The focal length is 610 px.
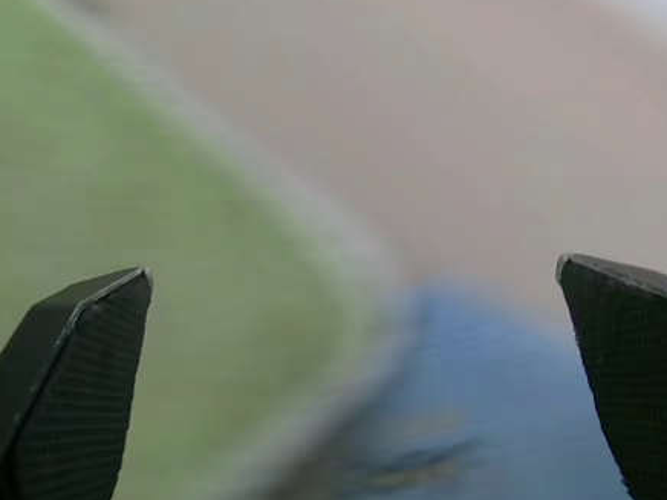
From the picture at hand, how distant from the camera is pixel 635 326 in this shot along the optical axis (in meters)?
0.083

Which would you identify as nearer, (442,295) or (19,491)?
(19,491)

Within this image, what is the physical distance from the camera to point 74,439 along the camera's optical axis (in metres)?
0.068

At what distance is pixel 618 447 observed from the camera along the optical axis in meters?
0.087

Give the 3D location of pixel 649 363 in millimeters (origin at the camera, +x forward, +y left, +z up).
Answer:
(79, -41, -15)

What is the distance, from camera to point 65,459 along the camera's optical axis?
0.066 metres

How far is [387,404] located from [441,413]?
0.014 meters

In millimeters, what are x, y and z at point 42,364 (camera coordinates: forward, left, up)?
(64, 32, -13)

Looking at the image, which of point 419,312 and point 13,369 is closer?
point 13,369

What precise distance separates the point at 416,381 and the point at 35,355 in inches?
4.51

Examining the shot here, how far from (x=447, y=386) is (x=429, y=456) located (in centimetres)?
1.9

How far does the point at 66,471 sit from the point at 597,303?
0.077m

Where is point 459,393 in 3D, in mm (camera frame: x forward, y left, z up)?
(160, -33, -38)

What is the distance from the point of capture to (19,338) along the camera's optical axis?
6.9cm

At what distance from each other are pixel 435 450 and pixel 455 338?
0.032 meters

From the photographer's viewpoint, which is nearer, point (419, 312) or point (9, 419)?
point (9, 419)

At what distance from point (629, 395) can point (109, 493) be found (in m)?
0.072

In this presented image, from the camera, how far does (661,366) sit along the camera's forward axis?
0.077 m

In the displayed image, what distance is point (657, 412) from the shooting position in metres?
0.078

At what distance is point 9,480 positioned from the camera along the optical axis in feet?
0.185

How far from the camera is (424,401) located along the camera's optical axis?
160 millimetres
